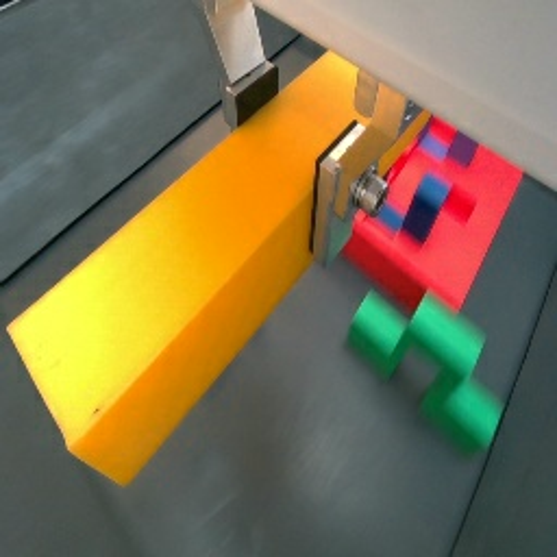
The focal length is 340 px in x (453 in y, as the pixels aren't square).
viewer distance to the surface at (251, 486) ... 35.0 cm.
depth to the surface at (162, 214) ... 12.8 cm.
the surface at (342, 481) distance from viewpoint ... 35.4 cm.
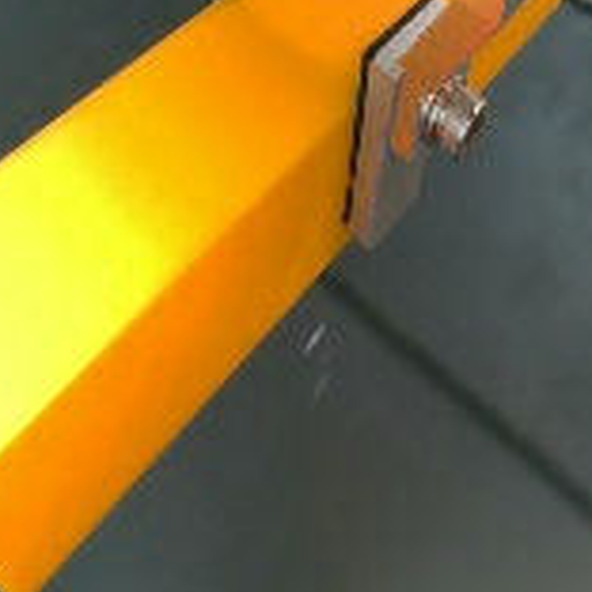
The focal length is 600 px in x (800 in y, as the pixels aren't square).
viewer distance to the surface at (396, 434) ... 41.2 cm.
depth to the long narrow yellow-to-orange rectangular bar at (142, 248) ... 10.7 cm.
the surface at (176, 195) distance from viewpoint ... 11.3 cm.
